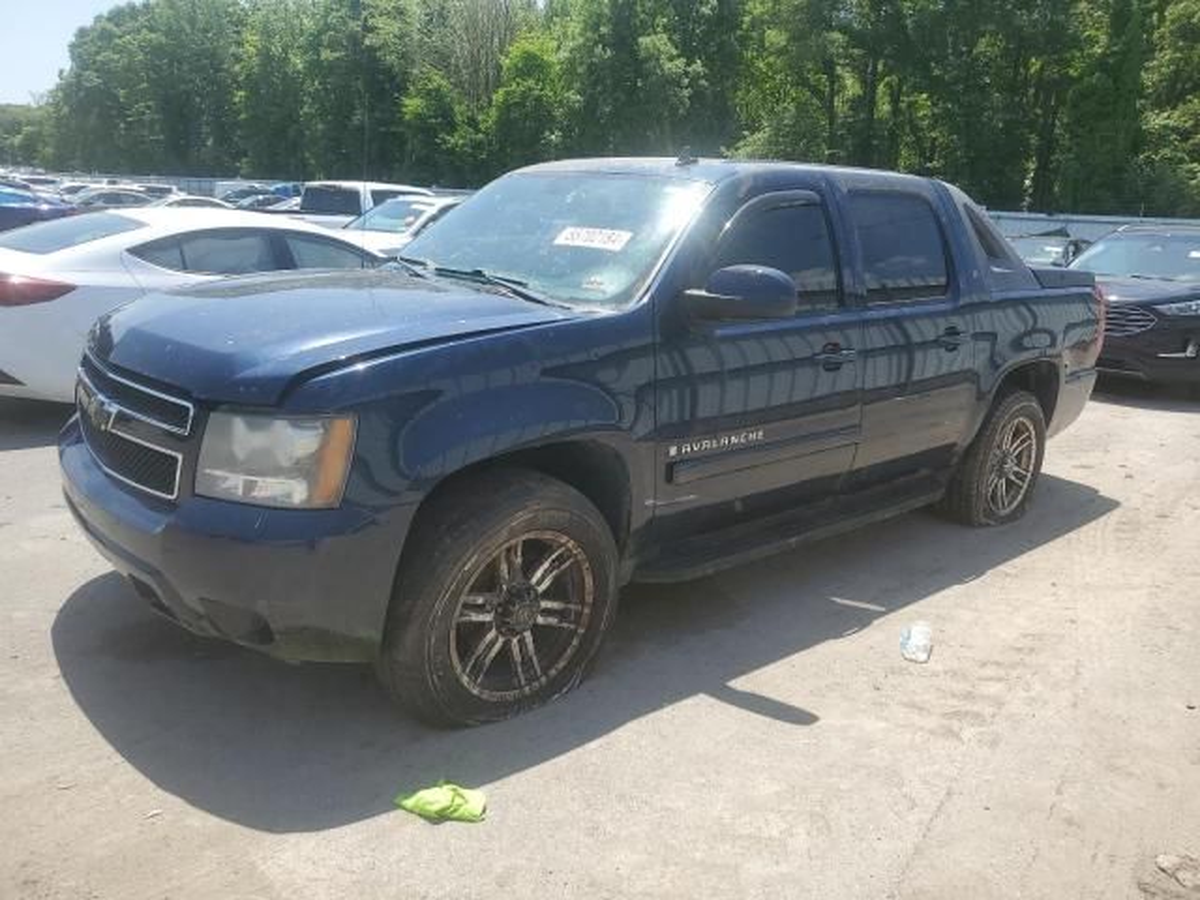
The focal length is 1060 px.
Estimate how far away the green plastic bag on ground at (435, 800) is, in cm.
302.5
